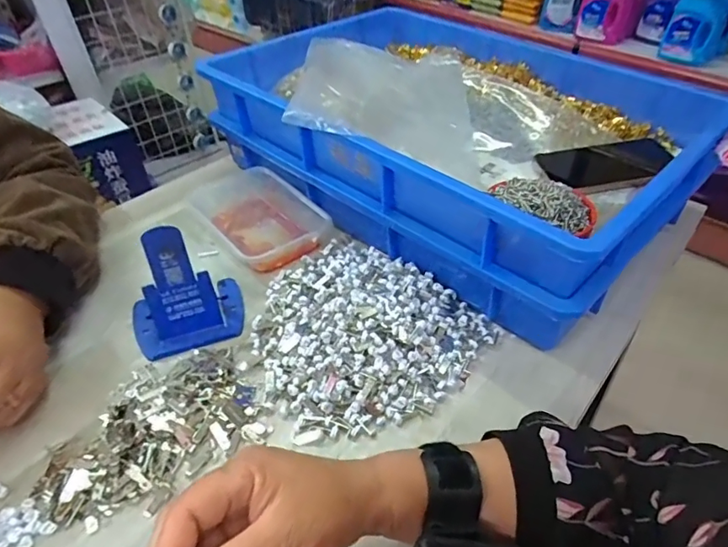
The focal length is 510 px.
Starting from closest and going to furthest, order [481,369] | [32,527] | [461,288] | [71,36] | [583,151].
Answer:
[32,527], [481,369], [461,288], [583,151], [71,36]

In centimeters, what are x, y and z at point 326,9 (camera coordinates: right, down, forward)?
(-14.6, -109.0, 214.3)

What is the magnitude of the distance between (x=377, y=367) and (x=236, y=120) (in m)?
0.383

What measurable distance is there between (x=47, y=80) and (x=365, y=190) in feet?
4.714

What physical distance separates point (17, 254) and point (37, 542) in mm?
250

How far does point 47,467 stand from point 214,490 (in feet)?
0.728

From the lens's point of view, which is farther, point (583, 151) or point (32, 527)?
point (583, 151)

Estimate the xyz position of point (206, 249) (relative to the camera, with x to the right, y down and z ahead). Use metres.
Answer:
(-0.182, -0.027, 0.610)

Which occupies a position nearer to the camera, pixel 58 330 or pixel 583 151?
pixel 58 330

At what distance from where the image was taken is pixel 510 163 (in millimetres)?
585

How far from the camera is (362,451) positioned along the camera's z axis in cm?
40.4

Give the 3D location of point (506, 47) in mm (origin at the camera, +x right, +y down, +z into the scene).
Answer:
(199, -313, 696)

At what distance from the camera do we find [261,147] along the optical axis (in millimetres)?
638

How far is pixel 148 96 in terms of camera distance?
1.726 m

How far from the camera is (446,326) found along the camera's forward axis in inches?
18.85

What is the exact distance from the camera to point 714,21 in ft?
3.662

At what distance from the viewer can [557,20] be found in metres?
1.538

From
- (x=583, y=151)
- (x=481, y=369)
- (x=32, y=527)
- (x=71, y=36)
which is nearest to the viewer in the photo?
(x=32, y=527)

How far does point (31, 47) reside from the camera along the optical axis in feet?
4.911

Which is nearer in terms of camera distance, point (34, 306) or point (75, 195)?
point (34, 306)

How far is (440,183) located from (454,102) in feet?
0.832

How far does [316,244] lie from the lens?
0.598 m

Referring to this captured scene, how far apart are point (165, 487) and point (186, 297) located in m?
0.171
